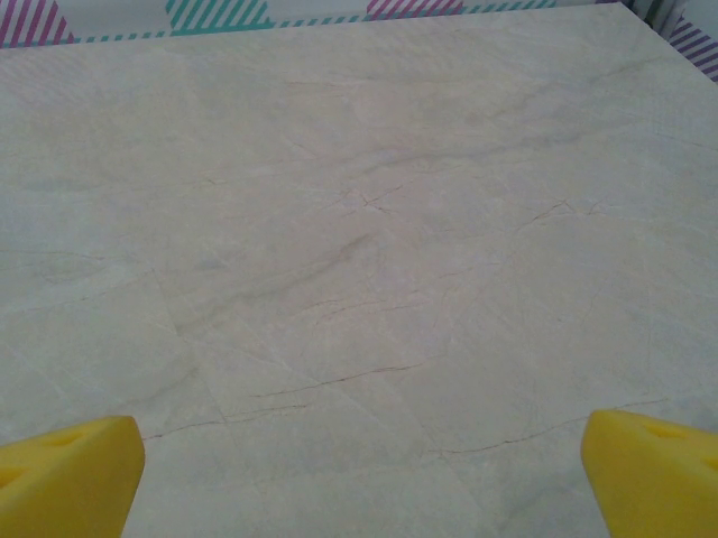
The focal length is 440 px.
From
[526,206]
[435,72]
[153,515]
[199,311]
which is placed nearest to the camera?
[153,515]

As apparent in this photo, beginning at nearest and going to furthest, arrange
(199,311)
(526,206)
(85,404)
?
(85,404)
(199,311)
(526,206)

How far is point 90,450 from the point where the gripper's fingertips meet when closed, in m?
0.051

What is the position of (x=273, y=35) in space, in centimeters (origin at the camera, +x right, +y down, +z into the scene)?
(-6.5, -19.1, 35.5)

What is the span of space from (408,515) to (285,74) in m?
0.288

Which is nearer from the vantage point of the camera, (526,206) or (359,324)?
(359,324)

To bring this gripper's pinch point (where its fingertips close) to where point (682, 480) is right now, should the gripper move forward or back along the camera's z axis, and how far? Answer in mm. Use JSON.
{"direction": "back", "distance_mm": 26}

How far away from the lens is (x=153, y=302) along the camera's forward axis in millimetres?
192

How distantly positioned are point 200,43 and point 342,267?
0.264 m

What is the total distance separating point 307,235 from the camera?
0.702 ft

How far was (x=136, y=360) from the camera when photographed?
0.574ft

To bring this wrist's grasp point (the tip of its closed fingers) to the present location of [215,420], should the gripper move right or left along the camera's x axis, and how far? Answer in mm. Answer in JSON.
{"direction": "left", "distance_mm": 51}

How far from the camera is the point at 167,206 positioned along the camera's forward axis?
231 millimetres

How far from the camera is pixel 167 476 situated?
147mm

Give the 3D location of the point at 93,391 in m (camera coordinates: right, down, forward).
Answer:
(-0.099, 0.046, 0.167)

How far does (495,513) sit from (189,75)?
0.328 m

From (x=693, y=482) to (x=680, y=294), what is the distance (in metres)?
0.149

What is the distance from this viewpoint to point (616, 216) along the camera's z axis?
213mm

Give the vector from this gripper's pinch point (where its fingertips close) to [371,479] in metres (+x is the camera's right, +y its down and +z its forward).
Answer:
(0.004, 0.033, 0.051)

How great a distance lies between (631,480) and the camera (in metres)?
0.079

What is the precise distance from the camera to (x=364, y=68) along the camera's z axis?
315 millimetres

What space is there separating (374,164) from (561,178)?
0.100 metres

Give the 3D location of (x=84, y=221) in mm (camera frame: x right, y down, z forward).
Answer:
(-139, -26, 227)

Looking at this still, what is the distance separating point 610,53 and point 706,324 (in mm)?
232

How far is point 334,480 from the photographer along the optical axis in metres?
0.144

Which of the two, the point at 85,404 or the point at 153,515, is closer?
the point at 153,515

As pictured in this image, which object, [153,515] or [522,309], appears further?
[522,309]
